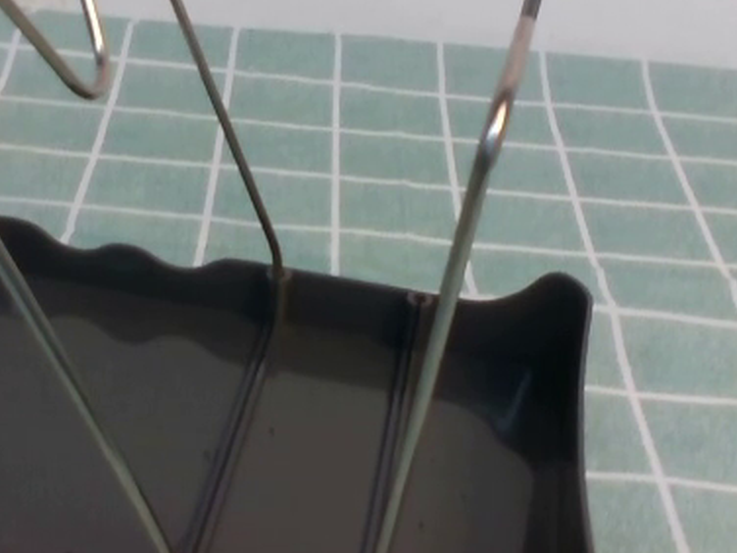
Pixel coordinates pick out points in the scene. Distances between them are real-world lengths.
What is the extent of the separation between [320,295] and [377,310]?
0.02 meters

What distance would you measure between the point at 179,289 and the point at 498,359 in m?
0.11

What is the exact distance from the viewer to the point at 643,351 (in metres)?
0.43

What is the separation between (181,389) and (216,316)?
0.127 ft

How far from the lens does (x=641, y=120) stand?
56.8cm

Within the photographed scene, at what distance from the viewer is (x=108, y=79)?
20.58 inches

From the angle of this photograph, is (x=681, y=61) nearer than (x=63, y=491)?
No

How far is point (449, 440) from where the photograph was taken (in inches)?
14.80

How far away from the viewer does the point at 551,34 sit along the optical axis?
610 mm

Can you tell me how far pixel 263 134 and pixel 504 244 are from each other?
0.390ft

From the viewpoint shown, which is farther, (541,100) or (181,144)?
(541,100)

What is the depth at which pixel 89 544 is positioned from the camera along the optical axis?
0.32m

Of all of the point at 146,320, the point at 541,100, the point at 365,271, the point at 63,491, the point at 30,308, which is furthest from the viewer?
the point at 541,100

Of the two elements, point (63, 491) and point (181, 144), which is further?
point (181, 144)

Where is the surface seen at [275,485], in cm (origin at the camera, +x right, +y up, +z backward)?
(-2.8, -6.2, -34.7)

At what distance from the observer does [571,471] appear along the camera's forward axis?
0.35m

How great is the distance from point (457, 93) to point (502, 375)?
20.5 centimetres

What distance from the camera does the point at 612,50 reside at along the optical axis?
0.62 metres

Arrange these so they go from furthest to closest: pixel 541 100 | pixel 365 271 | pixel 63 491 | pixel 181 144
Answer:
1. pixel 541 100
2. pixel 181 144
3. pixel 365 271
4. pixel 63 491

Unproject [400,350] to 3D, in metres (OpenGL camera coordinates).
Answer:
(0.011, -0.025, -0.403)

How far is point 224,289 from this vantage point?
0.40 meters

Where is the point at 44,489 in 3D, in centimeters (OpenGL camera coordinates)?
(-9.4, -6.2, -33.3)

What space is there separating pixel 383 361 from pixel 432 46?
9.87 inches
